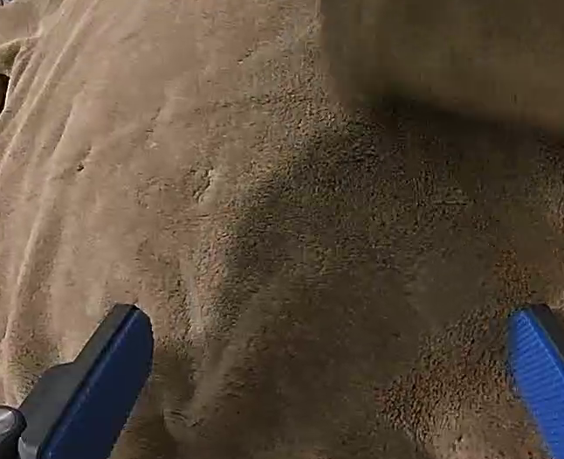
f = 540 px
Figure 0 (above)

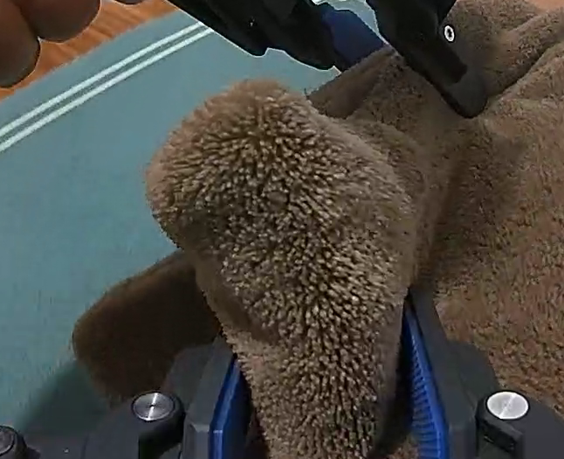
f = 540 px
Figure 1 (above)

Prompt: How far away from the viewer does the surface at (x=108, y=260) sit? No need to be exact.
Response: 21 cm

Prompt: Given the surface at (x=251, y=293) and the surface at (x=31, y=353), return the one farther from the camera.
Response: The surface at (x=31, y=353)

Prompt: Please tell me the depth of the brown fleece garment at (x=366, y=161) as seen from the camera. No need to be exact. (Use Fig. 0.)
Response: 16 cm

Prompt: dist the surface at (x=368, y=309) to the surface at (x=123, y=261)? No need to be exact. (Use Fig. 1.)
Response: 15 cm

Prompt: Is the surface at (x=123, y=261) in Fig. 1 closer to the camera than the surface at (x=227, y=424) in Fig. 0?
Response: No

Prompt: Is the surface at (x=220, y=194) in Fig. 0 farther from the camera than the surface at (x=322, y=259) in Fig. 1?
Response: Yes

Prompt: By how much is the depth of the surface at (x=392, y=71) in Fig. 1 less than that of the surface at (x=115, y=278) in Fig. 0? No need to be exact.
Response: 6 cm

